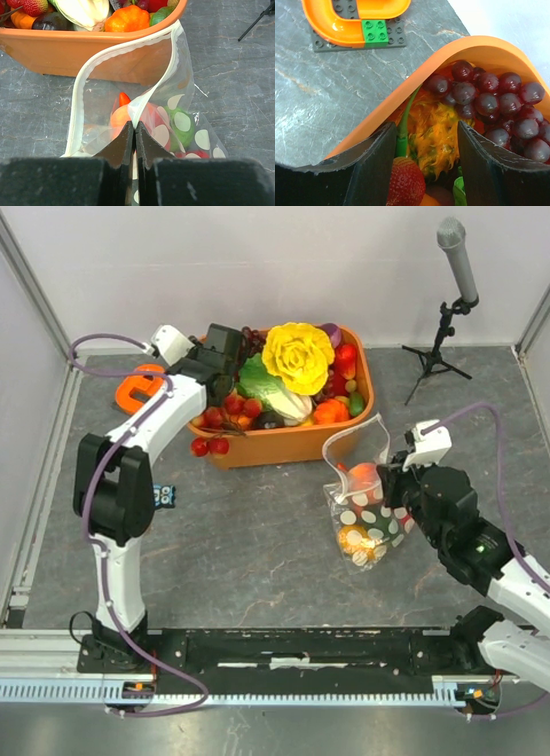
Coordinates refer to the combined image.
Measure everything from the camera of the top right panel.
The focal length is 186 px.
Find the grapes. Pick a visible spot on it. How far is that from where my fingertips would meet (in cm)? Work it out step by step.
Where the fingertips would meet: at (425, 126), depth ≈ 14.9 cm
Grapes: at (501, 107), depth ≈ 16.4 cm
Ahead = object depth − fingertip depth = 16.4 − 14.9 = 1.5 cm
Right of the fingertips ≈ 6.6 cm
Down from the fingertips ≈ -1.5 cm
Total distance = √(ahead² + right² + down²) = √(1.5² + 6.6² + (-1.5)²) = 6.9 cm
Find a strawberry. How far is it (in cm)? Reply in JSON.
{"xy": [404, 182], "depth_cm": 12.6}
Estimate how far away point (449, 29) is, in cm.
33.1
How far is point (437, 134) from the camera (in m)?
0.18
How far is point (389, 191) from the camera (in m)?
0.12
